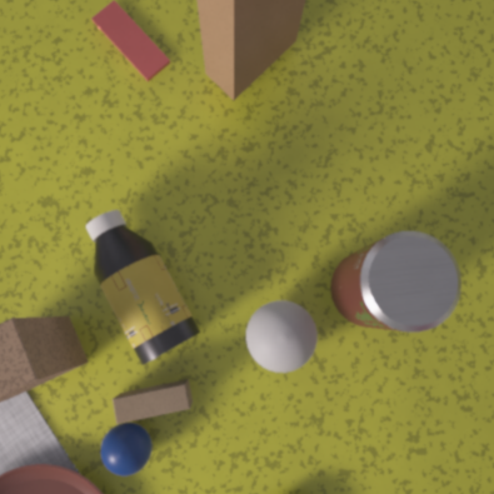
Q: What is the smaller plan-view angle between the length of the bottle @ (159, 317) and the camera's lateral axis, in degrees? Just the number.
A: 61
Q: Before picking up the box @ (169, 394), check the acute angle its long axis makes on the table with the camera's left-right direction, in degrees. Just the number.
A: 11
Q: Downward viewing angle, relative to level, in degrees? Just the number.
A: 83
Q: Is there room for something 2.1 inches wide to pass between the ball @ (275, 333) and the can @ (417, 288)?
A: no
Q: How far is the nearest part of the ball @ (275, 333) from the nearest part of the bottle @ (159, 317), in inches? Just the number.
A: 1.5
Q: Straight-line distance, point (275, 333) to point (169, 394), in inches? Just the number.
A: 3.9
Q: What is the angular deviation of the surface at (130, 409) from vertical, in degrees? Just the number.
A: 90
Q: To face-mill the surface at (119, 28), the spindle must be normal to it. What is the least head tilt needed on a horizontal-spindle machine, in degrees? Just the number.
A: 90
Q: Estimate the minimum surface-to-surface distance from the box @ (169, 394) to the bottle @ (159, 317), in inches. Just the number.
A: 0.8
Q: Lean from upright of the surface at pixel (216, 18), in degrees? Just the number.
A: 0
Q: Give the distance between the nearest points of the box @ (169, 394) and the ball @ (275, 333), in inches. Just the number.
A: 2.2
